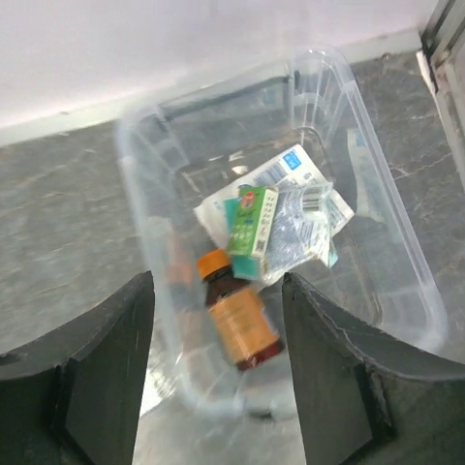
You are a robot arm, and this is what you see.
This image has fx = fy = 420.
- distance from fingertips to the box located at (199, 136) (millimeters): 253
